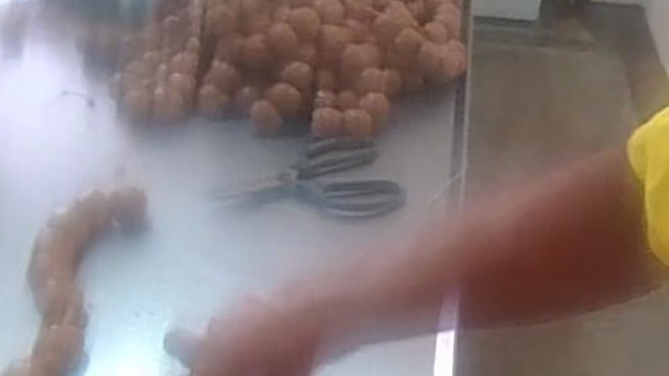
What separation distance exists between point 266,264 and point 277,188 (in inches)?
3.75

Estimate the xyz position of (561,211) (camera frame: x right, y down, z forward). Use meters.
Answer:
(0.123, 0.013, 0.393)

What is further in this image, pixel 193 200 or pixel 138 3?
pixel 138 3

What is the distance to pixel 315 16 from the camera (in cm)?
82.1

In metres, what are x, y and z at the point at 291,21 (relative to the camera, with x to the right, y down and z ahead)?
(-0.048, -0.183, 0.822)

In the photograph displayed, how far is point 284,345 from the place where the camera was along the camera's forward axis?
428 mm

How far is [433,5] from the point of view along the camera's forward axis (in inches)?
39.91

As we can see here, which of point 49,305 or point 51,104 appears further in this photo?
point 51,104

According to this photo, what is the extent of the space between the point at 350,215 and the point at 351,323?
0.985ft

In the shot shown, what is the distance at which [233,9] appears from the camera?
0.84 m

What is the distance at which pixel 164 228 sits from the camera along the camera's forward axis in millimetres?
690

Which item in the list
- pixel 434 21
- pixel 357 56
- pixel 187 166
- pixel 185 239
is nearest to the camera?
pixel 185 239

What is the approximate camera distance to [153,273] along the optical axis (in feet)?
2.14

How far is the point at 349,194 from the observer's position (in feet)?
2.42

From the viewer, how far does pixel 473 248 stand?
0.40 metres

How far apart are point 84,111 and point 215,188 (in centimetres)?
23.2

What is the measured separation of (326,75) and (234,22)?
4.71 inches

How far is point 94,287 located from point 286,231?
18.2cm

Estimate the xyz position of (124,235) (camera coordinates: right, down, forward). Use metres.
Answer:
(-0.194, 0.045, 0.672)

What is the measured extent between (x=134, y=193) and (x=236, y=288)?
14.9cm

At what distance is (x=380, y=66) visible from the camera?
2.833 feet

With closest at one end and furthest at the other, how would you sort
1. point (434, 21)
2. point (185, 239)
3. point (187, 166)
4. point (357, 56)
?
point (185, 239), point (187, 166), point (357, 56), point (434, 21)
